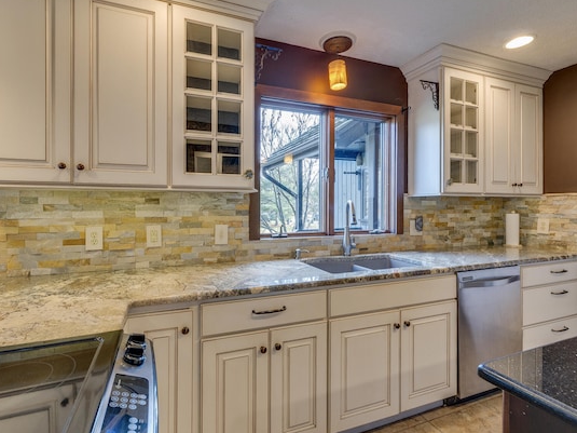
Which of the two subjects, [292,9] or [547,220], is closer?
[292,9]

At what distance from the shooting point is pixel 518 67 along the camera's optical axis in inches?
102

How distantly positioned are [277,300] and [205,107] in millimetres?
1030

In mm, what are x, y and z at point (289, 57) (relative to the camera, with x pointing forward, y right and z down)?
(2161, 2, -1080)

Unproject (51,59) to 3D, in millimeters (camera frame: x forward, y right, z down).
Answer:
(1285, -1010, -664)

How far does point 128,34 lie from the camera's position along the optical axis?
1.42m

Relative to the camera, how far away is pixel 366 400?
66.1 inches

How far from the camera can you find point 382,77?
98.4 inches

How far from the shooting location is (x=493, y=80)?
2.52 m

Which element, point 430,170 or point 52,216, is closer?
point 52,216

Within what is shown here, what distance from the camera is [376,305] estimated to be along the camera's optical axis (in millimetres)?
1676

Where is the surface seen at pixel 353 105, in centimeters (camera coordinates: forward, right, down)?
(237, 47, -82)

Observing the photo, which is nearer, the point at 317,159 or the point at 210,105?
the point at 210,105

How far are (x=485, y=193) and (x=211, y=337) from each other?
225 cm

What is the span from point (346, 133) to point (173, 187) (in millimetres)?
1500

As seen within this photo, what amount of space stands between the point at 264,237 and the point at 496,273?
4.84 ft

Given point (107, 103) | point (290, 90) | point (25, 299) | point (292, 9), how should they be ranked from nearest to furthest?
point (25, 299)
point (107, 103)
point (292, 9)
point (290, 90)

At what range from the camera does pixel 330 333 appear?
1568mm

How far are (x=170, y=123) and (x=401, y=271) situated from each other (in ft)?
4.62

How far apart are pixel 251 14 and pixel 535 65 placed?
233 cm

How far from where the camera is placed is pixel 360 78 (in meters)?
2.41

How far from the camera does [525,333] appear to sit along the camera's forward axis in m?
2.24

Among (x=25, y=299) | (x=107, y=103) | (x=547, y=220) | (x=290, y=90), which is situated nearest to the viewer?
(x=25, y=299)
